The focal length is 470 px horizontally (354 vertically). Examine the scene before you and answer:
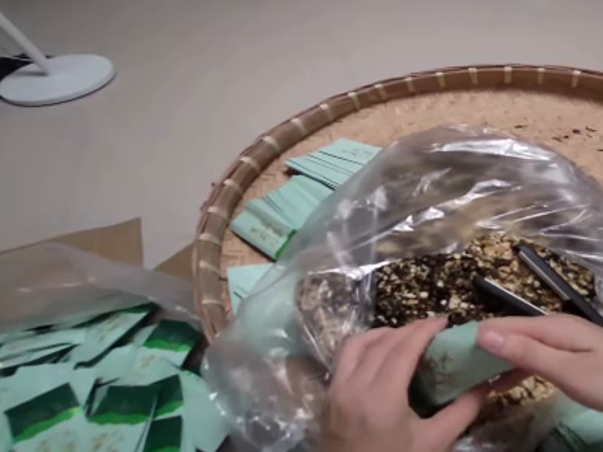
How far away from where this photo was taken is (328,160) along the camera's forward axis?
66.0cm

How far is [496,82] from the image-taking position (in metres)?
0.655

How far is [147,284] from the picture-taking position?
1.996 feet

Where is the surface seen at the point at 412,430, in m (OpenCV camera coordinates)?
(0.065, 0.152, 0.282)

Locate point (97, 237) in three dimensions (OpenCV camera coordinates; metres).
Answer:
(-0.279, 0.013, 0.787)

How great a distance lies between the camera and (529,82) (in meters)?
0.629

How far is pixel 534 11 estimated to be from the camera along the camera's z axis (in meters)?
1.561

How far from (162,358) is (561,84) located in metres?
0.681

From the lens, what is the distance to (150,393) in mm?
523

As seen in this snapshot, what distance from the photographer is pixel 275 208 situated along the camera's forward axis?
586 millimetres

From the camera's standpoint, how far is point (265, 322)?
418 millimetres

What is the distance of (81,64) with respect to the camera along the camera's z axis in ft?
5.684

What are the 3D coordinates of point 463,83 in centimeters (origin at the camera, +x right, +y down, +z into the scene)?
(24.9, -29.5, 67.4)

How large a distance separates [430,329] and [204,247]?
306 millimetres
